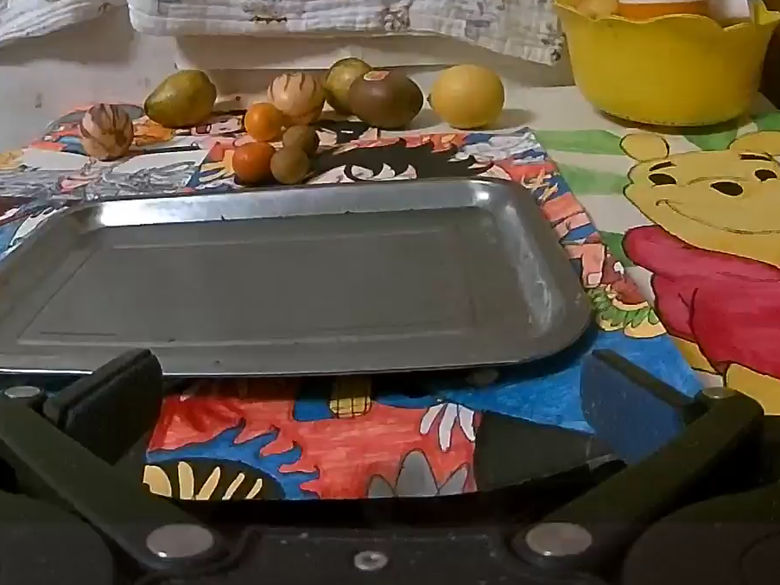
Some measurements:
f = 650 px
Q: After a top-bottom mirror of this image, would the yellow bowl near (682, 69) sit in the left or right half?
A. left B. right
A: B
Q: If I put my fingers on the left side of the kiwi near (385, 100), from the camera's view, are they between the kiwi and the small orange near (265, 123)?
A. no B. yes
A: B
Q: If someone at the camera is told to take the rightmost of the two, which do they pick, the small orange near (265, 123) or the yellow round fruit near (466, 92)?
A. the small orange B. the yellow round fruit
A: B
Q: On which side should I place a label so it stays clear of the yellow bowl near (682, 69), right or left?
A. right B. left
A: B
